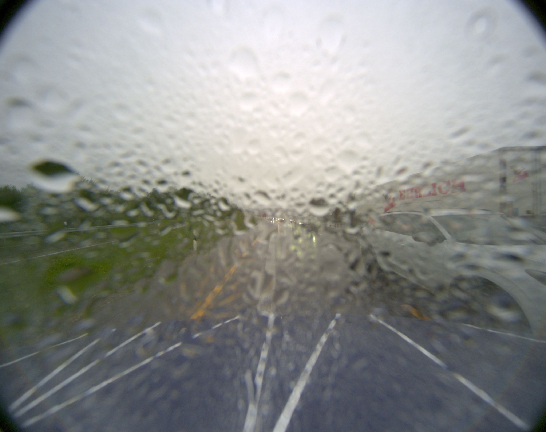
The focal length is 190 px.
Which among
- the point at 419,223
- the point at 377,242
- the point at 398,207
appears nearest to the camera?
the point at 419,223

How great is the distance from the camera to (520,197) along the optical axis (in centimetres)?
687

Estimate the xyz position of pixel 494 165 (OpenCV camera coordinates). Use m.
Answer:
(8.79, -2.09, 7.66)

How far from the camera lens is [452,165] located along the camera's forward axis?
937 cm

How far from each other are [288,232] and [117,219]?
29.4 m

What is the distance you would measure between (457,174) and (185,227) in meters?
27.0

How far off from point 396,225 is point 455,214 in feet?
27.6

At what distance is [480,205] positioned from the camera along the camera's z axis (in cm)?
822

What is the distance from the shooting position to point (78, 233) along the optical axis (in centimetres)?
2108

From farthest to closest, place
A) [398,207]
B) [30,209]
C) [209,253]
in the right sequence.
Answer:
[30,209]
[398,207]
[209,253]

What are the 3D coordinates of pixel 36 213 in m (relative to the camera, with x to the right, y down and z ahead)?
(-21.81, -0.42, 17.59)

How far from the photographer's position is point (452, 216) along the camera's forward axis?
9.53m

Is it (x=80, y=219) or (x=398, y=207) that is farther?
(x=80, y=219)

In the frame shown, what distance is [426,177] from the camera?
11.1m

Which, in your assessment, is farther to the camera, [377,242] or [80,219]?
[80,219]

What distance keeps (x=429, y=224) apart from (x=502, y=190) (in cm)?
680

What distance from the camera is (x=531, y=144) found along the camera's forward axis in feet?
21.3

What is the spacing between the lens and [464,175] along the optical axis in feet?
29.1

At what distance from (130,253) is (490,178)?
16.4 metres

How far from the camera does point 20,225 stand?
16.1 meters

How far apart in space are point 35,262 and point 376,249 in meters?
11.3

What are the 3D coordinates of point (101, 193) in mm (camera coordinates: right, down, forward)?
(-23843, -3414, 26457)
